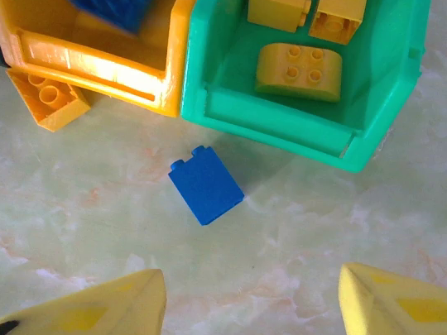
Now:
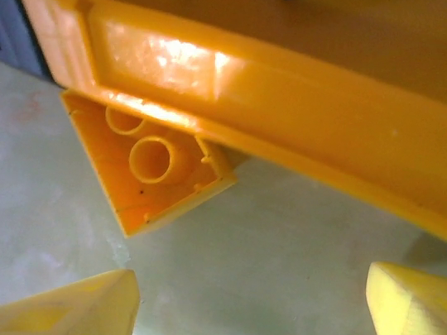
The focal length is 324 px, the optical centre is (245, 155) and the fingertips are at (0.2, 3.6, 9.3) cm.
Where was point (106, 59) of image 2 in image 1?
[29, 54]
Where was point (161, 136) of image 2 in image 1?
[53, 85]
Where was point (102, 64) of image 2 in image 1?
[27, 55]
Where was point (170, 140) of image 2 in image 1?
[57, 87]
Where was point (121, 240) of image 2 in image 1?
[36, 141]
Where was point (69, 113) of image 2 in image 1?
[10, 78]
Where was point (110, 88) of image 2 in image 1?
[31, 65]
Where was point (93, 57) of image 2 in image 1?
[22, 52]
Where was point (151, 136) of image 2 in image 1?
[49, 85]
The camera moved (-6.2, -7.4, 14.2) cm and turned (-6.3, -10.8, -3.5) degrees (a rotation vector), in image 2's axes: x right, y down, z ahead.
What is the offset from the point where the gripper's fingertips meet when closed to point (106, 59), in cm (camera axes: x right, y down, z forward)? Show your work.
In image 1: (29, 54)
Lens distortion: too large to triangulate
Estimated depth ~ 7.3 cm
Right of the camera = (x - centre x) * depth / focal length = (106 - 245) * 7.3 / 324 = -3.1 cm
Down from the camera = (y - centre y) * depth / focal length = (59 - 155) * 7.3 / 324 = -2.2 cm
Offset = (right, down, depth) - fingertips = (-3.1, -2.2, 7.3) - (0.2, 3.6, 9.3) = (-3.3, -5.8, -2.0) cm
Between the fingers? no
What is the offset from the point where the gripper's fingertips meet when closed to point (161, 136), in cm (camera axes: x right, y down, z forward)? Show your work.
In image 1: (53, 85)
Lens distortion: small
Corrected for the turn = (53, 85) rotated by (6.3, 10.8, 3.5) degrees = (129, 45)
Disparity in y = 45 - 136 = -91 px
Pixels from centre = 45 - 155 = -110 px
Depth = (focal length * move down - pixels from centre * move ahead) / disparity = (324 * (-7.4) - (-110) * 14.2) / (-91) = (-2397.6 - (-1562)) / (-91) = -835.6 / (-91) = 9.2 cm
Right of the camera = (x - centre x) * depth / focal length = (161 - 245) * 9.2 / 324 = -2.4 cm
Down from the camera = (y - centre y) * depth / focal length = (136 - 155) * 9.2 / 324 = -0.5 cm
Offset = (right, down, depth) - fingertips = (-2.4, -0.5, 9.2) - (0.2, 3.6, 9.3) = (-2.6, -4.1, -0.1) cm
Between the fingers? no
